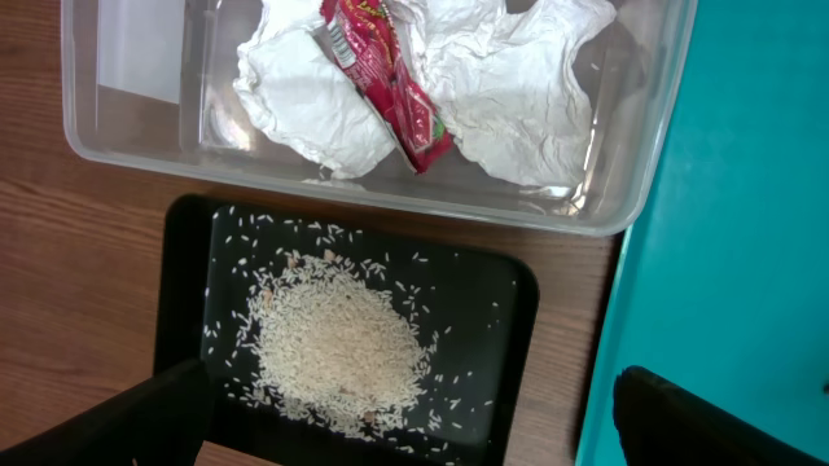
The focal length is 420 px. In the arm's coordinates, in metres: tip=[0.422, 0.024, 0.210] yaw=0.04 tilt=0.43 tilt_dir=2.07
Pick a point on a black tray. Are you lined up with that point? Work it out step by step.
Black tray: at (476, 278)
Where the gripper would land: (472, 259)
Error right in the picture ≈ 0.002 m
Error up in the picture ≈ -0.014 m
Picture right, in the arm's axes = (cos(yaw), sin(yaw)) = (cos(0.04), sin(0.04)) = (0.999, 0.040)
Picture up, in the arm's axes = (-sin(yaw), cos(yaw)) = (-0.040, 0.999)
Move = error right × picture right + error up × picture up = 0.002 × (0.999, 0.040) + (-0.014) × (-0.040, 0.999) = (0.003, -0.014) m
Goal = tip + move = (0.422, 0.024) + (0.003, -0.014) = (0.425, 0.010) m
Length of the move = √(0.003² + (-0.014)²) = 0.014 m
Lined up (within 0.02 m)? 0.014 < 0.02, so yes
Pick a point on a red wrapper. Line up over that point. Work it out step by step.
Red wrapper: at (360, 30)
Where the gripper would land: (472, 259)
Error right in the picture ≈ -0.072 m
Error up in the picture ≈ 0.149 m
Picture right, in the arm's axes = (cos(yaw), sin(yaw)) = (cos(0.04), sin(0.04)) = (0.999, 0.040)
Picture up, in the arm's axes = (-sin(yaw), cos(yaw)) = (-0.040, 0.999)
Move = error right × picture right + error up × picture up = -0.072 × (0.999, 0.040) + 0.149 × (-0.040, 0.999) = (-0.078, 0.146) m
Goal = tip + move = (0.422, 0.024) + (-0.078, 0.146) = (0.344, 0.170) m
Length of the move = √((-0.078)² + 0.146²) = 0.166 m
Lined up already (within 0.02 m)? 0.166 ≥ 0.02, so no
